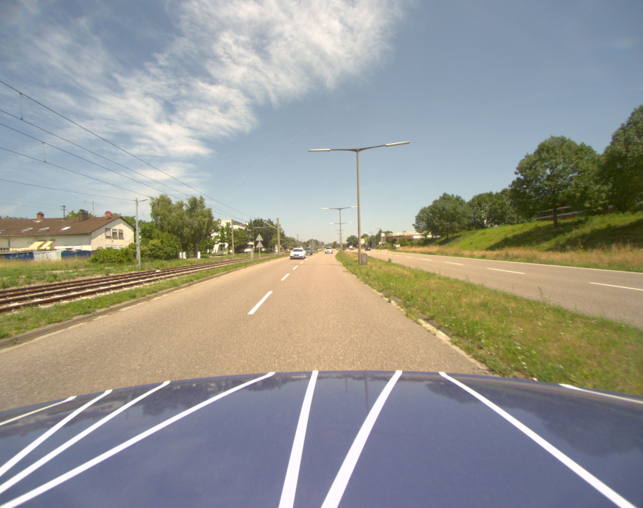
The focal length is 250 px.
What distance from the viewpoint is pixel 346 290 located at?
9.58 m

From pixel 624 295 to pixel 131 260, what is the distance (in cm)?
3622

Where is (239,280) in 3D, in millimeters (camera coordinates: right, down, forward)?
(-4253, 1367, 12601)

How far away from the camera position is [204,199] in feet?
163

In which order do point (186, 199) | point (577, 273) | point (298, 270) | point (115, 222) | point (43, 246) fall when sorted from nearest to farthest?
point (577, 273), point (298, 270), point (43, 246), point (115, 222), point (186, 199)

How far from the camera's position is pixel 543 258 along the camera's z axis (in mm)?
17888

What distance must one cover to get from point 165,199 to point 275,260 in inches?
1348

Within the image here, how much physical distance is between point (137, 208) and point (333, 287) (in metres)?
30.7

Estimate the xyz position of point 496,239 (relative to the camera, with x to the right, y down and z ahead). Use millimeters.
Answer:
(25592, -2110, 36872)

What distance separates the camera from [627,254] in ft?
42.9

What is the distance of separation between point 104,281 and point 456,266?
74.6ft

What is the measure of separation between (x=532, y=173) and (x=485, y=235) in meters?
16.8

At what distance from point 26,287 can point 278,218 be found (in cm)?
3650

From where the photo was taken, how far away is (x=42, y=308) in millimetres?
7176

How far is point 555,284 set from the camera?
944 centimetres

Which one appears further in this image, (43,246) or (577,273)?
(43,246)

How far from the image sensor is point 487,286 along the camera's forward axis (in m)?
9.88

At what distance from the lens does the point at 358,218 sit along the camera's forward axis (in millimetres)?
18207

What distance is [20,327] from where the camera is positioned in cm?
499

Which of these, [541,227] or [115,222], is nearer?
[541,227]

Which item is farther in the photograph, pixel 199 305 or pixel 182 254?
pixel 182 254

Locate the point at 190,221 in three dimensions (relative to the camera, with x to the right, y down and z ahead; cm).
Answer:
(-2514, -615, 4641)

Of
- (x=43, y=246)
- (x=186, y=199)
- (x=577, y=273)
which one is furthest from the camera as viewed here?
(x=186, y=199)
